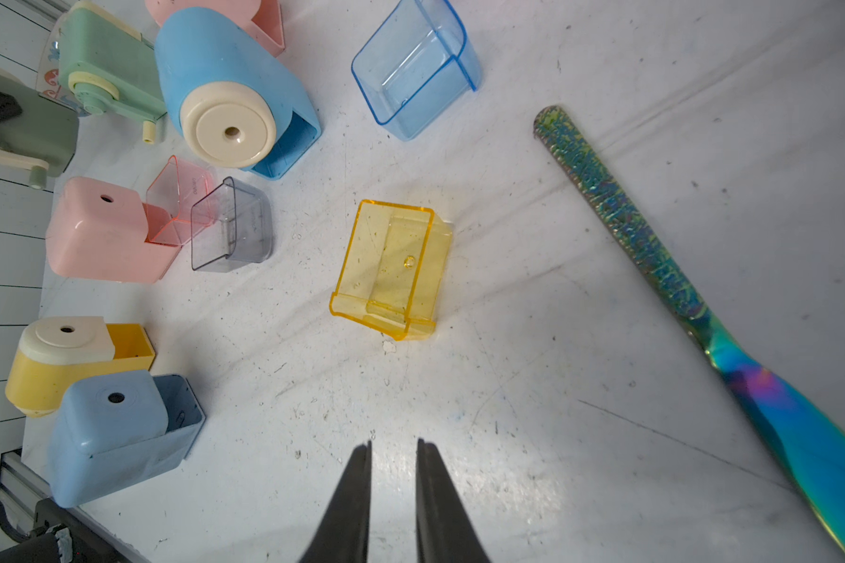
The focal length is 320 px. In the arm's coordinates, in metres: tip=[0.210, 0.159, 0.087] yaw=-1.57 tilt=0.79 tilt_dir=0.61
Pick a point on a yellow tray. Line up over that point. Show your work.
Yellow tray: at (394, 269)
Going straight down, the gripper lands at: (470, 411)
Gap right in the picture ≈ -0.044 m
Gap up in the picture ≈ 0.071 m
Picture right, in the arm's axes = (cos(yaw), sin(yaw)) = (cos(-1.57), sin(-1.57)) = (0.001, -1.000)
Picture up, in the arm's axes = (-sin(yaw), cos(yaw)) = (1.000, 0.001)
Move = gap right × picture right + gap up × picture up = -0.044 × (0.001, -1.000) + 0.071 × (1.000, 0.001) = (0.071, 0.044) m
Goal = tip + move = (0.210, 0.159) + (0.071, 0.044) = (0.281, 0.203) m
Length of the move = √(0.071² + 0.044²) = 0.084 m
Already lined up (within 0.02 m)? 0.084 ≥ 0.02, so no
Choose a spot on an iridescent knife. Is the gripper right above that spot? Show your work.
Iridescent knife: at (664, 271)
Going straight down, the gripper lands at: (470, 411)
Gap right in the picture ≈ 0.081 m
Gap up in the picture ≈ 0.059 m
Picture right, in the arm's axes = (cos(yaw), sin(yaw)) = (cos(-1.57), sin(-1.57)) = (0.001, -1.000)
Picture up, in the arm's axes = (-sin(yaw), cos(yaw)) = (1.000, 0.001)
Move = gap right × picture right + gap up × picture up = 0.081 × (0.001, -1.000) + 0.059 × (1.000, 0.001) = (0.059, -0.081) m
Goal = tip + move = (0.210, 0.159) + (0.059, -0.081) = (0.269, 0.078) m
Length of the move = √(0.059² + (-0.081)²) = 0.100 m
Lined up (within 0.02 m)? 0.100 ≥ 0.02, so no
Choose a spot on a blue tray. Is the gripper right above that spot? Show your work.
Blue tray: at (416, 67)
Going straight down, the gripper lands at: (470, 411)
Gap right in the picture ≈ -0.026 m
Gap up in the picture ≈ 0.187 m
Picture right, in the arm's axes = (cos(yaw), sin(yaw)) = (cos(-1.57), sin(-1.57)) = (0.001, -1.000)
Picture up, in the arm's axes = (-sin(yaw), cos(yaw)) = (1.000, 0.001)
Move = gap right × picture right + gap up × picture up = -0.026 × (0.001, -1.000) + 0.187 × (1.000, 0.001) = (0.187, 0.026) m
Goal = tip + move = (0.210, 0.159) + (0.187, 0.026) = (0.397, 0.185) m
Length of the move = √(0.187² + 0.026²) = 0.189 m
Lined up (within 0.02 m)? 0.189 ≥ 0.02, so no
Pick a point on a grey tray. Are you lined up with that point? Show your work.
Grey tray: at (232, 225)
Going straight down, the gripper lands at: (470, 411)
Gap right in the picture ≈ -0.163 m
Gap up in the picture ≈ 0.107 m
Picture right, in the arm's axes = (cos(yaw), sin(yaw)) = (cos(-1.57), sin(-1.57)) = (0.001, -1.000)
Picture up, in the arm's axes = (-sin(yaw), cos(yaw)) = (1.000, 0.001)
Move = gap right × picture right + gap up × picture up = -0.163 × (0.001, -1.000) + 0.107 × (1.000, 0.001) = (0.107, 0.163) m
Goal = tip + move = (0.210, 0.159) + (0.107, 0.163) = (0.317, 0.322) m
Length of the move = √(0.107² + 0.163²) = 0.195 m
Lined up (within 0.02 m)? 0.195 ≥ 0.02, so no
